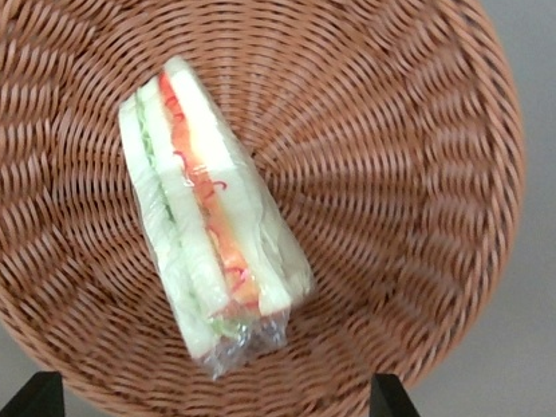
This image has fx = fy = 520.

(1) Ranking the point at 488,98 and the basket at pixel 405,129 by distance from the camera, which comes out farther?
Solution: The basket at pixel 405,129
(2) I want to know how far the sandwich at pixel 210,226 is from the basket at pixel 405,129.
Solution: 136 mm
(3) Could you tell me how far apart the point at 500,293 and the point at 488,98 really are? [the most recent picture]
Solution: 139 mm
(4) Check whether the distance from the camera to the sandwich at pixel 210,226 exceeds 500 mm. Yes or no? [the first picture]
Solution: No
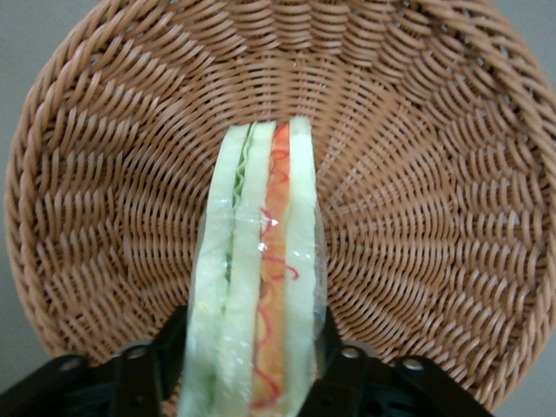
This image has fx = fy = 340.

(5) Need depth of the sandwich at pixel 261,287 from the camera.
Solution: 136 mm
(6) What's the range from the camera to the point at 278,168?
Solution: 162 mm
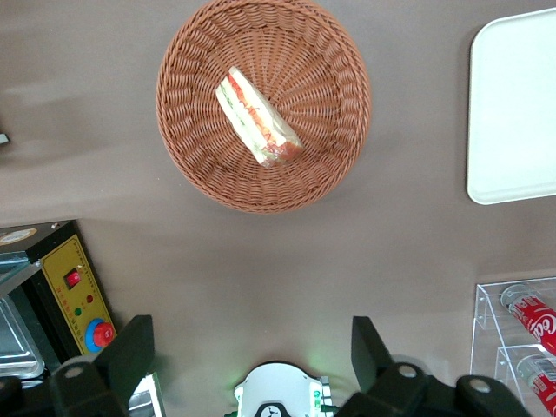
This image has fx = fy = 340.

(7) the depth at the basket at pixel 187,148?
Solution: 503 mm
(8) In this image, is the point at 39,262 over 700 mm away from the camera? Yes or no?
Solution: No
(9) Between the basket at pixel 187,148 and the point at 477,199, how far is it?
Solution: 466 mm
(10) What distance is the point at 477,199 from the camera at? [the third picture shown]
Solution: 543 mm
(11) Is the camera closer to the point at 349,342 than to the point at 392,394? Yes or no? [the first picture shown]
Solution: No
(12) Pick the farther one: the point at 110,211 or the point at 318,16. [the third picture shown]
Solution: The point at 110,211
